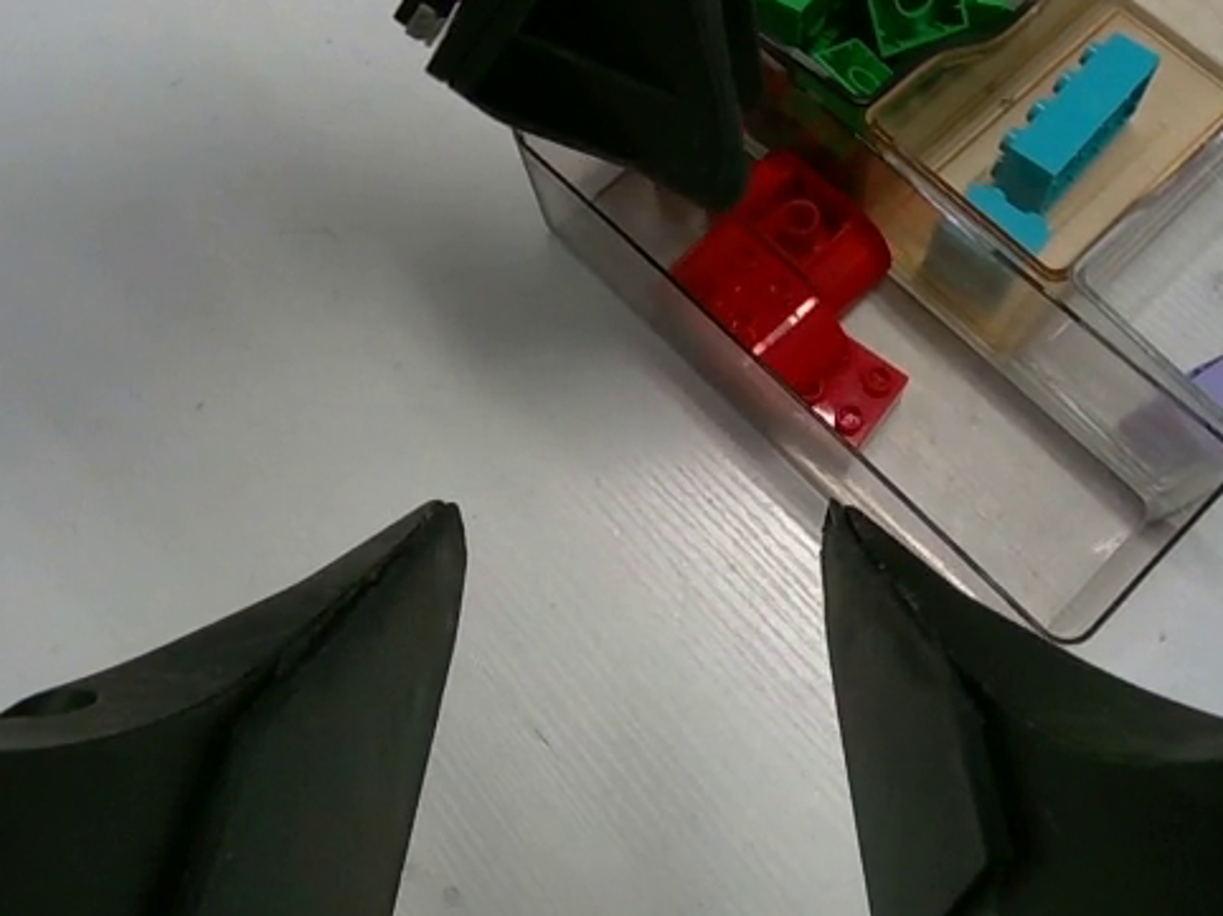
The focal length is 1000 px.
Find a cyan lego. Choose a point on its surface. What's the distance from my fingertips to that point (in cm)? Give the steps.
Where the fingertips would meet: at (641, 529), depth ~ 14.9 cm
Cyan lego: at (1097, 97), depth ~ 33.9 cm
Ahead = object depth - fingertip depth = 33.9 - 14.9 = 19.0 cm
Right of the fingertips ~ 14.9 cm
Down from the fingertips ~ -12.7 cm
Total distance = sqrt(ahead**2 + right**2 + down**2) = sqrt(19.0**2 + 14.9**2 + (-12.7)**2) = 27.3 cm
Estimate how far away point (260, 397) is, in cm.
35.5
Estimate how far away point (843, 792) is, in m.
0.303
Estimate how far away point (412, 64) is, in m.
0.400
